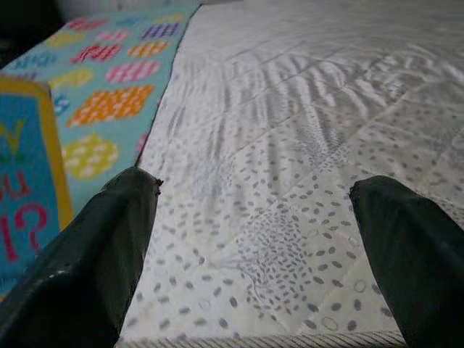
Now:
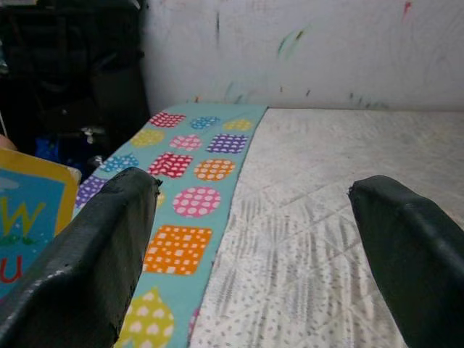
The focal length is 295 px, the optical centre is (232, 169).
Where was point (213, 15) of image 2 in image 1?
out of view
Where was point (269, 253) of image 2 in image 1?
[220, 88]
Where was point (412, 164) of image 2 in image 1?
[354, 16]
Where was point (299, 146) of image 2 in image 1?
[238, 22]
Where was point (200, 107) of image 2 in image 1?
[124, 12]
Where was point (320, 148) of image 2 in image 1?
[260, 21]
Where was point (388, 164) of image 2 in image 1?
[330, 19]
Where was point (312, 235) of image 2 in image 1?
[263, 70]
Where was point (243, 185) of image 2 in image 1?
[184, 53]
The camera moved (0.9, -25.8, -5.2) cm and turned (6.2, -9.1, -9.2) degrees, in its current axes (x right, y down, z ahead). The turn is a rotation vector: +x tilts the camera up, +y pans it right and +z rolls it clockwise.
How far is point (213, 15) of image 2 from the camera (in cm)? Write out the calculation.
Same point in image 1: out of view, so can't triangulate
Depth ≈ 120.8 cm
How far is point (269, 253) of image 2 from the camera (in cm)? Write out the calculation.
Same point in image 1: (220, 88)
Lens distortion: small
Corrected for the turn = (220, 88) rotated by (-6.2, 9.1, 9.2) degrees = (277, 124)
Disparity in y = 124 − 253 = -129 px
Pixels from centre = 124 − 169 = -45 px
Depth = (focal length × move down − pixels from centre × move ahead) / disparity = (295 × (-25.8) − (-45) × (-5.2)) / (-129) = (-7611 − 234) / (-129) = -7845 / (-129) = 60.8 cm
